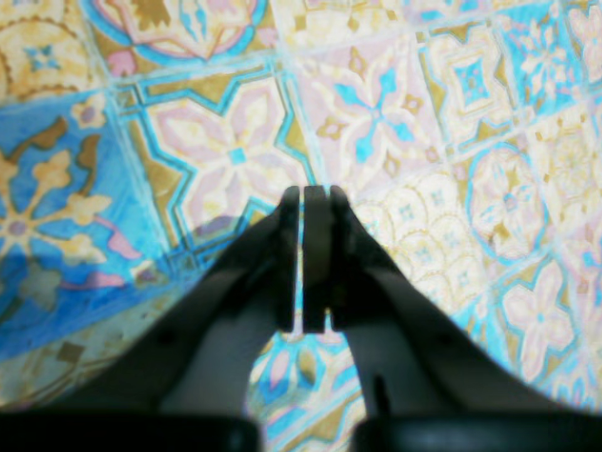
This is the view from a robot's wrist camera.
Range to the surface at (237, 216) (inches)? 6.4 inches.
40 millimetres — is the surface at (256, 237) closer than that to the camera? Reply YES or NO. NO.
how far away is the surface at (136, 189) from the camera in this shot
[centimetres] 14.8 centimetres.
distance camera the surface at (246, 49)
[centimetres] 17.3 centimetres.
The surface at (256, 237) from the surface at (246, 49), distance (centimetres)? 12.1 centimetres.
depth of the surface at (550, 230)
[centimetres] 25.5 centimetres.
